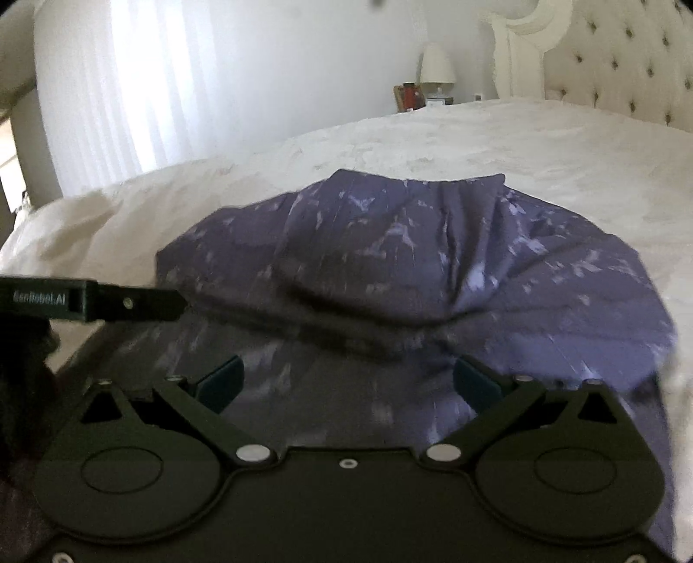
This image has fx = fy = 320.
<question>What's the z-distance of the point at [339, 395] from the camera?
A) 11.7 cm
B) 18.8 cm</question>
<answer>B)</answer>
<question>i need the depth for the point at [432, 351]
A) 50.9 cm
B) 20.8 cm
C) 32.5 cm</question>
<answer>B)</answer>
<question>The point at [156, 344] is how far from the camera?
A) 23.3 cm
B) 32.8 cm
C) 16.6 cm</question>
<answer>A)</answer>
